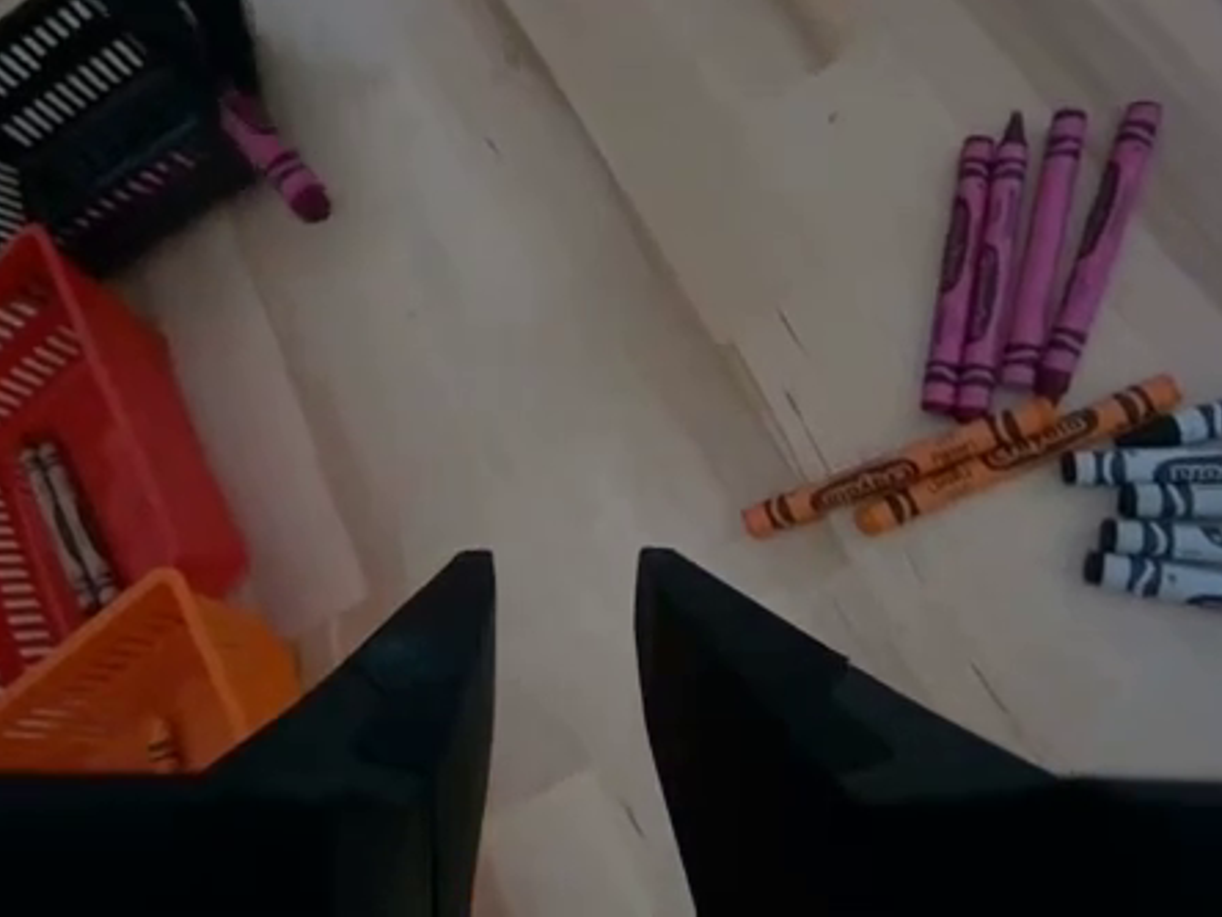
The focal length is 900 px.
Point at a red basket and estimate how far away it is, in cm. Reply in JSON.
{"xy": [31, 362], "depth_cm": 36.4}
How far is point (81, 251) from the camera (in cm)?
36.1
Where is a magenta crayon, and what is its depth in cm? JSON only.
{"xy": [1121, 183], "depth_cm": 23.8}
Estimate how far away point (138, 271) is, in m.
0.381
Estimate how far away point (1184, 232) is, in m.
0.236
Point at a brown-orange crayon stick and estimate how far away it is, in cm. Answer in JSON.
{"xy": [1146, 397], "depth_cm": 22.4}
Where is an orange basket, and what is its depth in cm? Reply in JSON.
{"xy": [174, 667], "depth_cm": 30.2}
